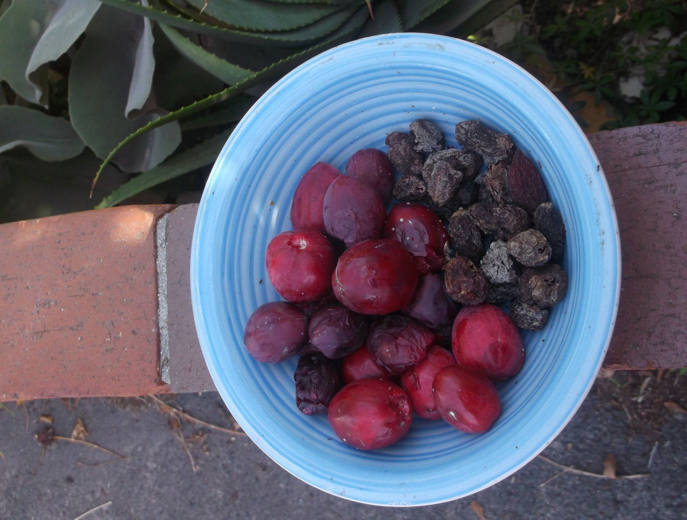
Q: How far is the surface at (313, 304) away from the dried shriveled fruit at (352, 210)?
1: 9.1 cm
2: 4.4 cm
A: 2
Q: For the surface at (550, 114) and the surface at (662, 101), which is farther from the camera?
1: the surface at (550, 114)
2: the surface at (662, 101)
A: 2
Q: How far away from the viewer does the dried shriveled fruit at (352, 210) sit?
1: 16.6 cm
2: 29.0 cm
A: 2
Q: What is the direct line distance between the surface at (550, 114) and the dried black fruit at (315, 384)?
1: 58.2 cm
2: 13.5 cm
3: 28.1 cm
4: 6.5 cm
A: 2
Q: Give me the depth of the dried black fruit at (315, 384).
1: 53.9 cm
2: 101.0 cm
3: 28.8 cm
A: 3
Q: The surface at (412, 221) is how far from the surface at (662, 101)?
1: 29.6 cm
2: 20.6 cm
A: 2
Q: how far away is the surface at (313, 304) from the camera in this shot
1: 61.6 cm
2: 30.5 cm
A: 2
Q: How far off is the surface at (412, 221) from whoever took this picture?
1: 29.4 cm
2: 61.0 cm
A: 1
